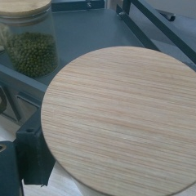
Q: I need to know which of the grey tray at (97, 33) and the round wooden lid at (132, 118) is farther from the camera.
A: grey tray
Q: Quick one: depth of the green-bean jar at (29, 38)? Report lengths in mm. Leave out the unit.
A: 196
Q: Let me know the depth of the surface at (168, 35). Report lengths in mm. Leave out the unit.
A: 227
Q: Which has the larger distance to the camera, the surface at (176, 91) or the surface at (41, 64)?
A: surface at (41, 64)
